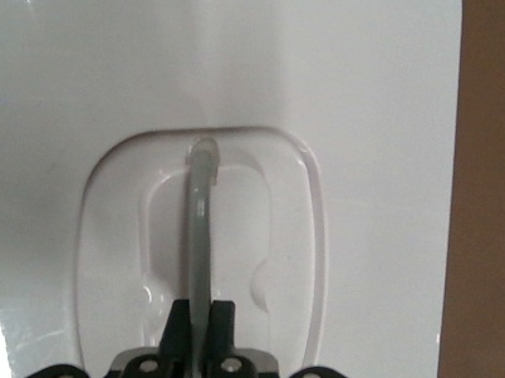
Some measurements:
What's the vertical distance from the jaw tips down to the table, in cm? 31.5 cm
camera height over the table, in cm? 46.4 cm
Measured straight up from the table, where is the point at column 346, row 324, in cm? 26.6 cm
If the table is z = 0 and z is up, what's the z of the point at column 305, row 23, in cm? 26.5 cm
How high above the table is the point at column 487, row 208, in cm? 0.0 cm
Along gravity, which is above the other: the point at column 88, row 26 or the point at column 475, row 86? the point at column 88, row 26
